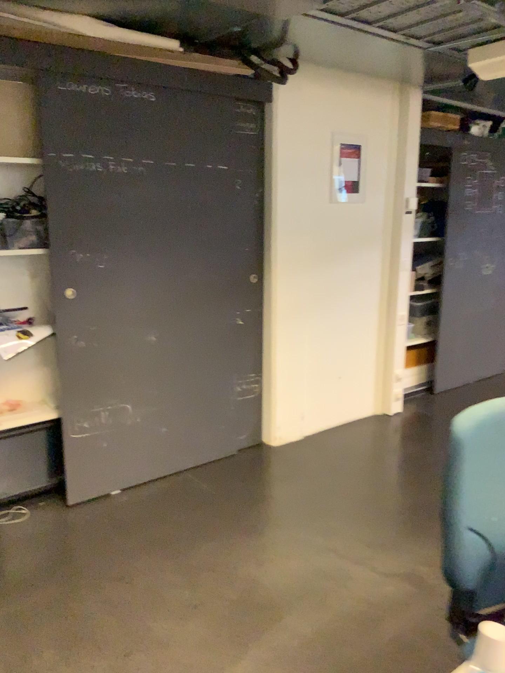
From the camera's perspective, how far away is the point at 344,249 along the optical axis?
143 inches

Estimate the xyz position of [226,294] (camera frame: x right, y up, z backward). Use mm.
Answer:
(-153, 225, -3156)

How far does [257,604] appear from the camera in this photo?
208cm

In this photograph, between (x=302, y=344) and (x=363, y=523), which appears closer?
(x=363, y=523)

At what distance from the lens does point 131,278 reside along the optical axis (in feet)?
9.16

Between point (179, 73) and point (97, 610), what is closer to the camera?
point (97, 610)

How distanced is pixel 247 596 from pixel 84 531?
877 mm

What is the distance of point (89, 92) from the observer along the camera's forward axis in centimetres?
250

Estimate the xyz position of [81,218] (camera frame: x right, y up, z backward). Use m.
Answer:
(-0.79, 0.53, -2.58)

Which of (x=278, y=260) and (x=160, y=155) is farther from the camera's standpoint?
(x=278, y=260)

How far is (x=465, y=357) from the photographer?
4.78 m

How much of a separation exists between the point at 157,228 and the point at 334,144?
1.27 metres

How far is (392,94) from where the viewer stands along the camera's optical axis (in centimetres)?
366

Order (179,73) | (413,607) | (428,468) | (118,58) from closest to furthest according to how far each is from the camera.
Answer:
(413,607) → (118,58) → (179,73) → (428,468)

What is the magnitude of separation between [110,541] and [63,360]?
85cm

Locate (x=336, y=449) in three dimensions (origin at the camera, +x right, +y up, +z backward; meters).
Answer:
(0.51, -0.71, -3.47)

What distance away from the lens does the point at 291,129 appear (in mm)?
3201

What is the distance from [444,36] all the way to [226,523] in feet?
7.67

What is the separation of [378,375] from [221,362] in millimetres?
1343

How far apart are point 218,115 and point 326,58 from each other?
0.70 m

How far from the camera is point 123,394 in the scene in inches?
113

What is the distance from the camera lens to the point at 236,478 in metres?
3.08

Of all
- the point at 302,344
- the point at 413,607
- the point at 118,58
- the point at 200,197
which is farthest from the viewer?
the point at 302,344
